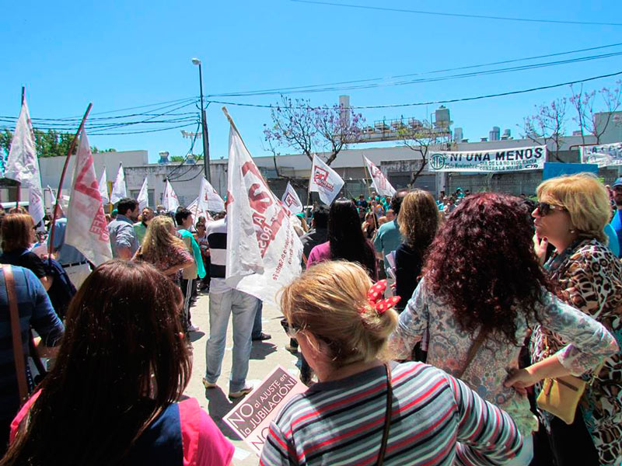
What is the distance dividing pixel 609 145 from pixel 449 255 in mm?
13626

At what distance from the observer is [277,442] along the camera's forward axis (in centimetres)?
116

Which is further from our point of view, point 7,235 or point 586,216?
point 7,235

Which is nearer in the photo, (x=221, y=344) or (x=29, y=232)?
(x=29, y=232)

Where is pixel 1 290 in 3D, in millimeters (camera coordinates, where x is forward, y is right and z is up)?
(2045, -1496, -280)

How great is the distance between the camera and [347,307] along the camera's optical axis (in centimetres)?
126

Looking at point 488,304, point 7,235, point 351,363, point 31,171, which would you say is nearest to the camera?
point 351,363

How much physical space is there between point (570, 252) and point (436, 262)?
2.66 feet

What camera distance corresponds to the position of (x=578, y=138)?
92.1 feet

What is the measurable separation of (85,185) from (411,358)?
328cm

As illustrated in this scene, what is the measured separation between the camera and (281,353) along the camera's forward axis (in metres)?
5.50

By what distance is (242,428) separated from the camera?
1807mm

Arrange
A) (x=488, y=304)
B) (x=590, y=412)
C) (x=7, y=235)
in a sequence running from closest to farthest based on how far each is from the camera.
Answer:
(x=488, y=304) → (x=590, y=412) → (x=7, y=235)

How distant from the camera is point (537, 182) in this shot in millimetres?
20188

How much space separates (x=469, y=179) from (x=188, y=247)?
19.9 m

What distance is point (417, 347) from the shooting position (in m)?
2.62

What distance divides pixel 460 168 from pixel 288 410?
15.8 meters

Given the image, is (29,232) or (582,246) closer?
(582,246)

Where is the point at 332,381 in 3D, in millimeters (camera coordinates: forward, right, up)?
(1222, 62, -431)

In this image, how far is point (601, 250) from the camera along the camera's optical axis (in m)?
2.09

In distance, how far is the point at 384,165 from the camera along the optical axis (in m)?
26.7

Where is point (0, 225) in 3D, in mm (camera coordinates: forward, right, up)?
(3463, -2547, 61)

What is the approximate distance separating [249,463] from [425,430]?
2.51 m
